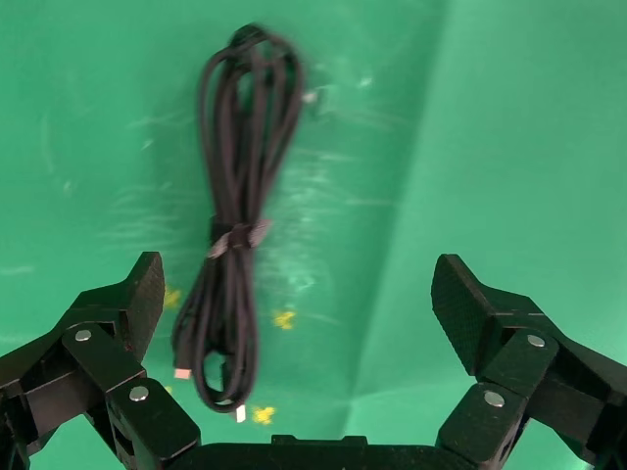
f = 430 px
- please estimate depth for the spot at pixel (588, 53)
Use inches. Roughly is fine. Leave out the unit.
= 8
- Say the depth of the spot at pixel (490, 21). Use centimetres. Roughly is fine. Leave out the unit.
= 20
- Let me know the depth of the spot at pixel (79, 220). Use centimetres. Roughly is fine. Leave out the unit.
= 21
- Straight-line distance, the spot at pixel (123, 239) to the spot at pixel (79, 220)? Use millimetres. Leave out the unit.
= 25
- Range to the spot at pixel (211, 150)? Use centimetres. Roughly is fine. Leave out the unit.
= 20
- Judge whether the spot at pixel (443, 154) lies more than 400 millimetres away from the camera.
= No.
